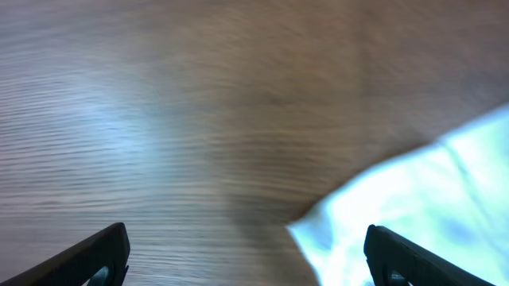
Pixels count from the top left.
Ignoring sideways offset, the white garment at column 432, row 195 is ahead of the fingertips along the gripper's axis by 0.03m.
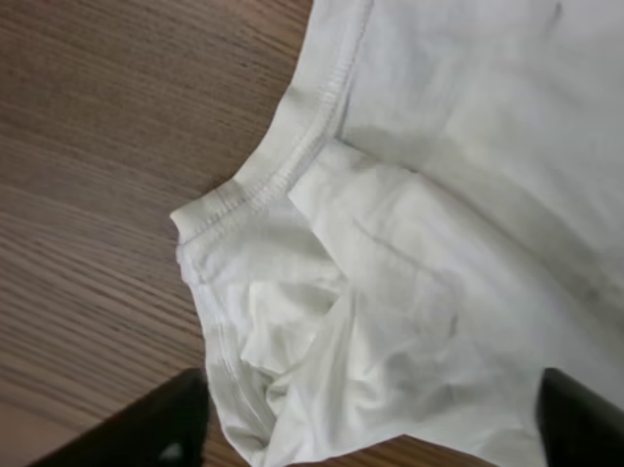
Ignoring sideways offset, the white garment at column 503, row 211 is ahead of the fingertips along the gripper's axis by 0.10m.
